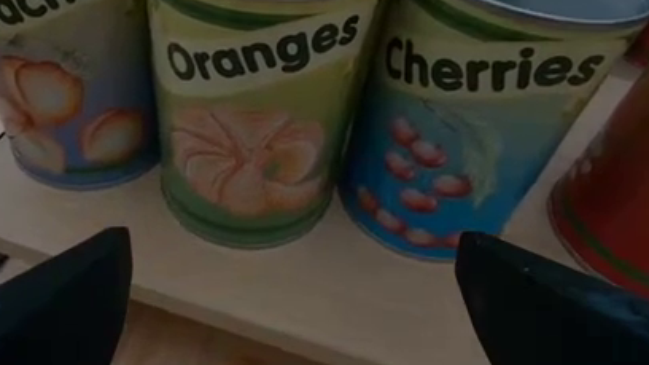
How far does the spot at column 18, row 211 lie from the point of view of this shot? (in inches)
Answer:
~7.0 inches
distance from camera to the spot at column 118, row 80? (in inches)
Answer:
~6.2 inches
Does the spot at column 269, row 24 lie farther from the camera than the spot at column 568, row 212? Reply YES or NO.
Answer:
NO
